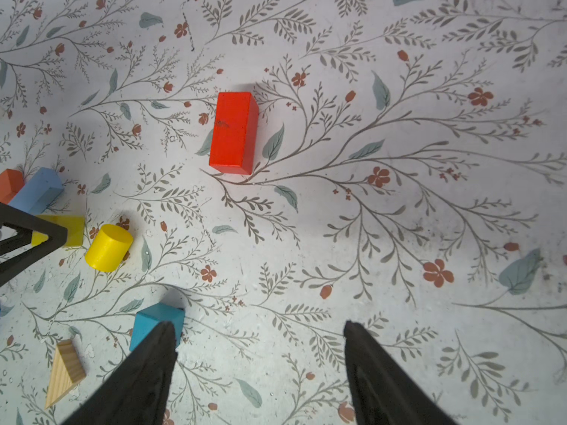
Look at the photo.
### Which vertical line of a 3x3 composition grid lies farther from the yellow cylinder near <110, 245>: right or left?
right

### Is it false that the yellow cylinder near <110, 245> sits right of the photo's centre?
yes

